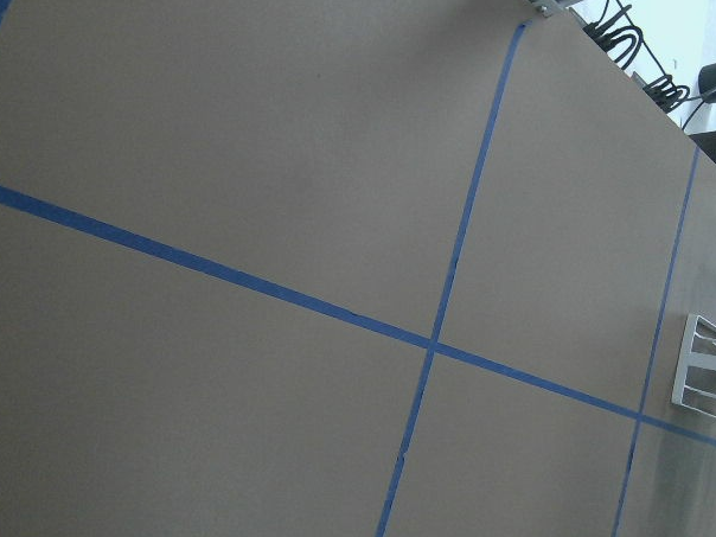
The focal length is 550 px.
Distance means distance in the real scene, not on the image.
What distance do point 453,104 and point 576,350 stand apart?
32.7 cm

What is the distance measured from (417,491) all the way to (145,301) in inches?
12.09

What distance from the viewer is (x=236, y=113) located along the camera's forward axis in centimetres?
40.3

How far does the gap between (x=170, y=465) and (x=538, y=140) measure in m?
0.474

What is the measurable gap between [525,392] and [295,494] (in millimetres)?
283

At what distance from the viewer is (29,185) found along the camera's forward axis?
332 mm

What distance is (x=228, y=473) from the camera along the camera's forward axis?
16.12 inches

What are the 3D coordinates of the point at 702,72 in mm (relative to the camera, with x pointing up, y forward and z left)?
(357, 995, -628)

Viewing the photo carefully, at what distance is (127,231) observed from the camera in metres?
0.364

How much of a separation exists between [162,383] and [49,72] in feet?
0.690

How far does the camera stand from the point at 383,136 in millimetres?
477

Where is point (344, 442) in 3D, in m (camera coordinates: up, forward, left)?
(-0.147, 0.466, 0.011)

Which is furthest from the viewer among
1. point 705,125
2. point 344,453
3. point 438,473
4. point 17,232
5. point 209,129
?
point 705,125

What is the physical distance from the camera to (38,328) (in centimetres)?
33.8

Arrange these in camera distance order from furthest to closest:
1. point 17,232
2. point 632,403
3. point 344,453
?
point 632,403
point 344,453
point 17,232

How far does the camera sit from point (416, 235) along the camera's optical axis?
502mm

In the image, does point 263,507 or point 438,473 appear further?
point 438,473

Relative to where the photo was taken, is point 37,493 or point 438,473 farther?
point 438,473

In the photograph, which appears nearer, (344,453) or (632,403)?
(344,453)

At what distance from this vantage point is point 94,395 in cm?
35.6

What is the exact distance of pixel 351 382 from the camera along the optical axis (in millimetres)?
469

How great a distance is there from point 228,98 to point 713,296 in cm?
79.2

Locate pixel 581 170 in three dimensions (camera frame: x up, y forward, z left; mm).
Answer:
(115, 639, -260)
